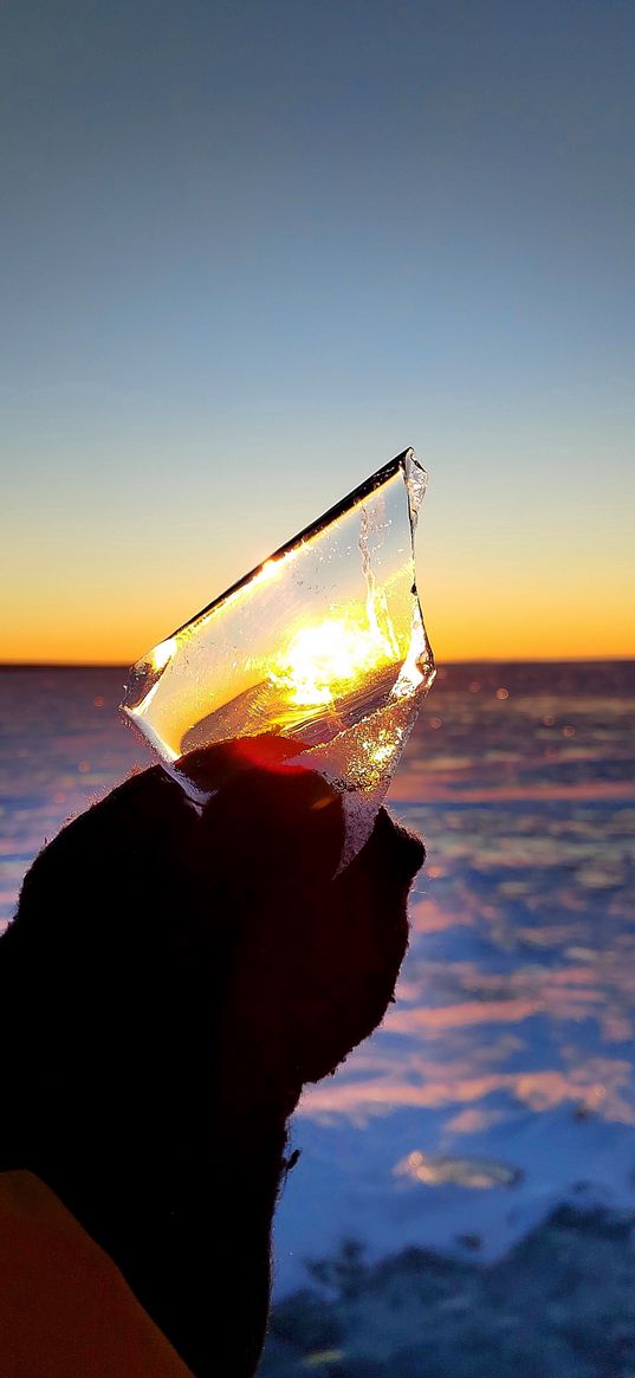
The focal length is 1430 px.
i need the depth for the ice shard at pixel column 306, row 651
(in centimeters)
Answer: approx. 40.0cm
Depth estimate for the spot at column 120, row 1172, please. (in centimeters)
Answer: approx. 36.0cm
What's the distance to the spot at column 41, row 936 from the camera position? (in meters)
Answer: approx. 0.382m
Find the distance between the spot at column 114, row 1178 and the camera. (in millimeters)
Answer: approx. 359mm
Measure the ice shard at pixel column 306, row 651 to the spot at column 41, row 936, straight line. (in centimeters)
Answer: approx. 10.6cm
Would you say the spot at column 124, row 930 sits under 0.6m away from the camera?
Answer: yes
